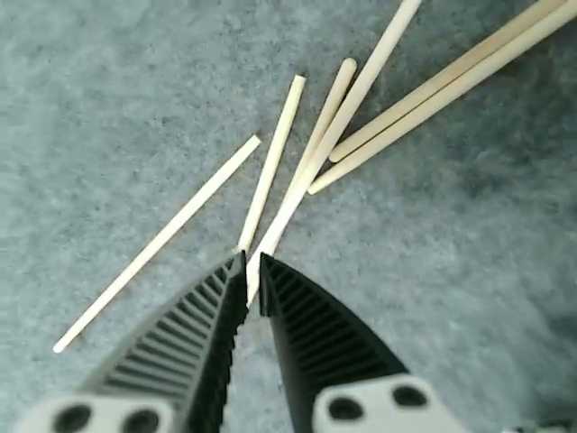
the spot at [417, 335] camera distance: 7 inches
the spot at [328, 351] camera distance: 4 inches
the spot at [160, 388] camera distance: 3 inches
